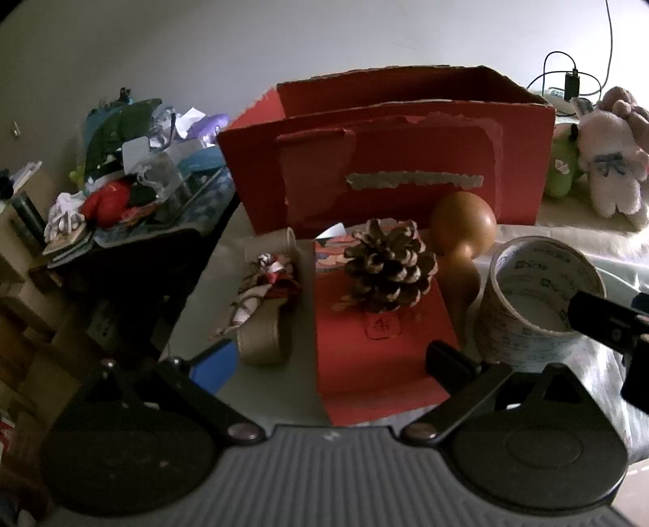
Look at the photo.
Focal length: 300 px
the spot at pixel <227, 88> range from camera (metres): 0.67
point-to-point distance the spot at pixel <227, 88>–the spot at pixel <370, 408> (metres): 0.83
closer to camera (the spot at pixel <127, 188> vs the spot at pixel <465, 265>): spot at pixel <465, 265>
